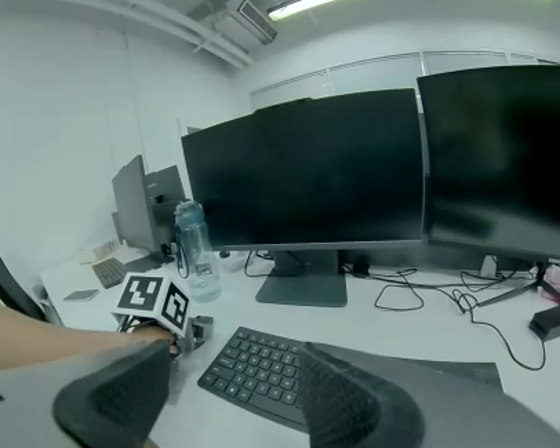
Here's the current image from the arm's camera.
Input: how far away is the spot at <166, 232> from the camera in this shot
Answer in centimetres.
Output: approximately 92.3 centimetres
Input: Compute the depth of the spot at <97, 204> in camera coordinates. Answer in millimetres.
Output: approximately 1208 millimetres
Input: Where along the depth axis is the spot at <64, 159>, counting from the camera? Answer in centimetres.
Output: approximately 97.6 centimetres
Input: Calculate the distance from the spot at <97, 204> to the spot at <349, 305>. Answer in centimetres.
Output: approximately 174.0 centimetres
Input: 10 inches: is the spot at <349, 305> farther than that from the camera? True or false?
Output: true
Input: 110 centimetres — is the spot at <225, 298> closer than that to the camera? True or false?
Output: true
